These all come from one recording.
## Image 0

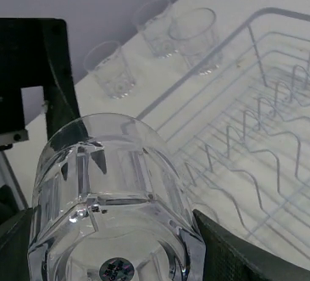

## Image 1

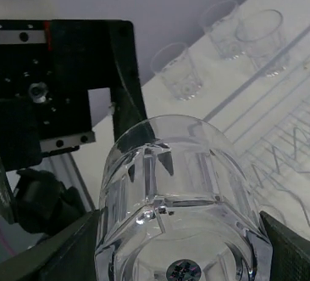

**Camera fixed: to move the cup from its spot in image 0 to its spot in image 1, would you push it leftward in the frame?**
no

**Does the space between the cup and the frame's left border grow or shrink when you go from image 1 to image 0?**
shrink

